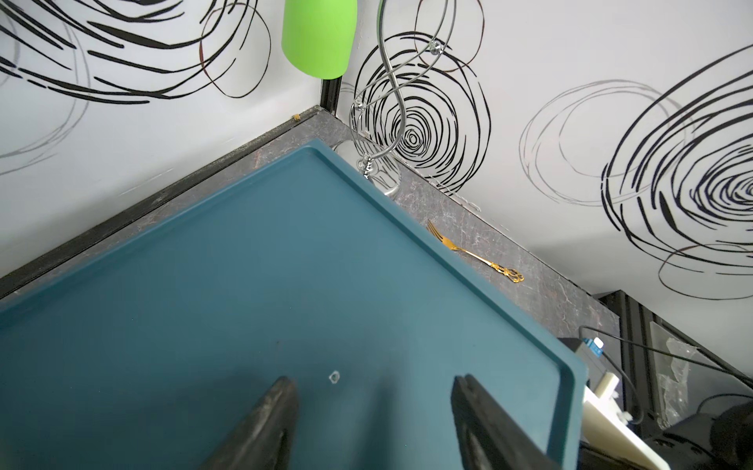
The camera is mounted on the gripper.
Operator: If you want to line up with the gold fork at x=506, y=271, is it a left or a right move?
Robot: right
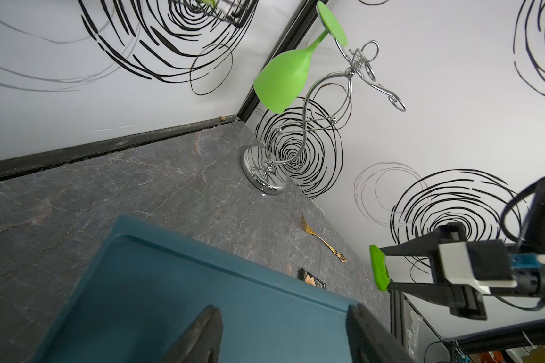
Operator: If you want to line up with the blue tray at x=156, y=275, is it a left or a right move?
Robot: left
